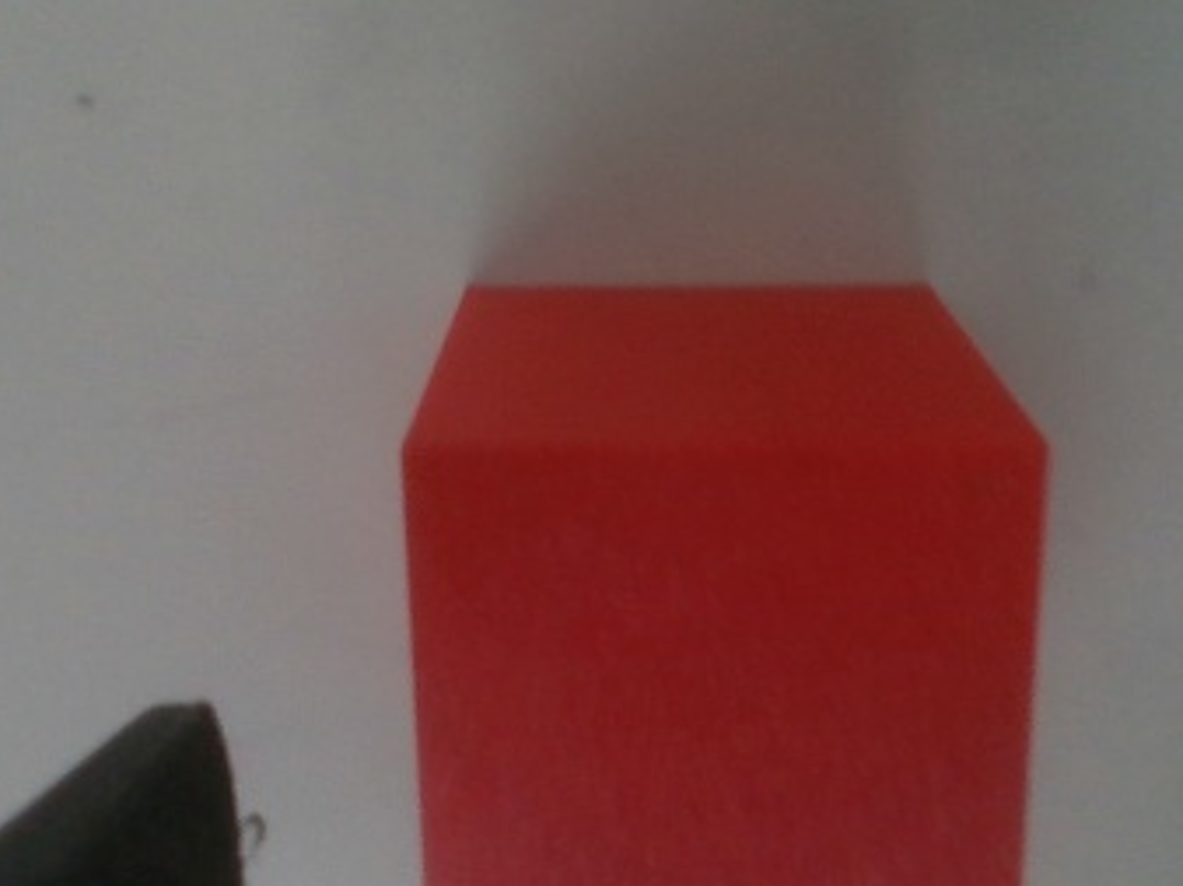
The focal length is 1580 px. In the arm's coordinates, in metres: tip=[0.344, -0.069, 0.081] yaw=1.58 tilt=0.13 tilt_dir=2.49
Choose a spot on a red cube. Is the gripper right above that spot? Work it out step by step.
Red cube: pixel (722, 632)
Going straight down, the gripper lands at: (727, 800)
Gap right in the image ≈ 0.000 m
Gap up in the image ≈ 0.014 m
Image right, in the arm's axes = (cos(yaw), sin(yaw)) = (cos(1.58), sin(1.58)) = (-0.009, 1.000)
Image up, in the arm's axes = (-sin(yaw), cos(yaw)) = (-1.000, -0.009)
Move = gap right × image right + gap up × image up = 0.000 × (-0.009, 1.000) + 0.014 × (-1.000, -0.009) = (-0.014, 0.000) m
Goal = tip + move = (0.344, -0.069) + (-0.014, 0.000) = (0.330, -0.069) m
Length of the move = √((-0.014)² + 0.000²) = 0.014 m
Lined up (within 0.02 m)? 0.014 < 0.02, so yes
